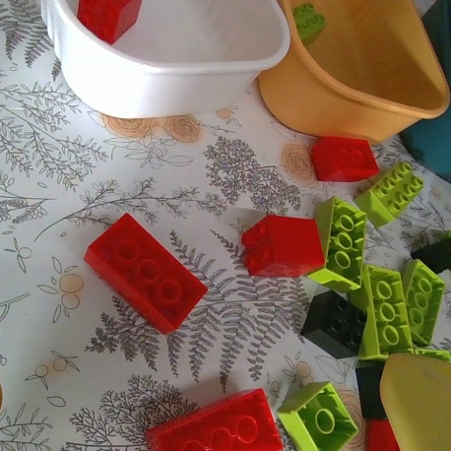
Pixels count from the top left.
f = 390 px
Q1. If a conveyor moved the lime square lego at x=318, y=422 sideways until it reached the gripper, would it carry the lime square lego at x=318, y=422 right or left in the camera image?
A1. left

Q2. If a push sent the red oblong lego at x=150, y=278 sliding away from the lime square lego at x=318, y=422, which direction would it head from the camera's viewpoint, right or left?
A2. left

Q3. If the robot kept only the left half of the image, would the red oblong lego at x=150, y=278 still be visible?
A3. yes

